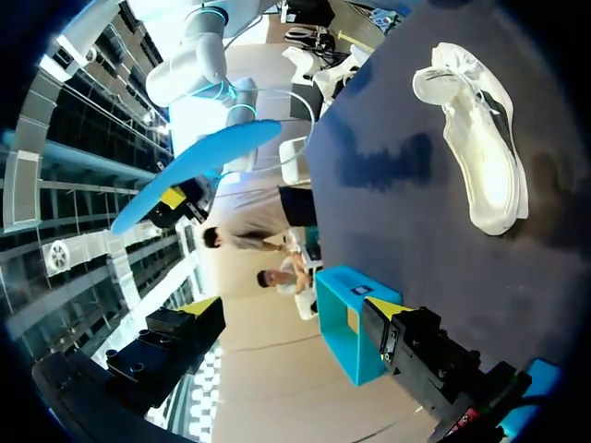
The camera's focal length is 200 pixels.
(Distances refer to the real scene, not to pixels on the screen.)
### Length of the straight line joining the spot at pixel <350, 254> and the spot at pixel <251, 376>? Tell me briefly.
Roughly 192.0 cm.

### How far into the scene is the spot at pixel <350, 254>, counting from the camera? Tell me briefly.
Looks like 72.7 cm.

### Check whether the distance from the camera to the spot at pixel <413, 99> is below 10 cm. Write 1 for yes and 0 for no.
0

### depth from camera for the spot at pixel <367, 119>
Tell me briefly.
About 45.7 cm from the camera.

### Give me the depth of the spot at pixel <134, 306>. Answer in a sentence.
Its depth is about 316.3 cm.

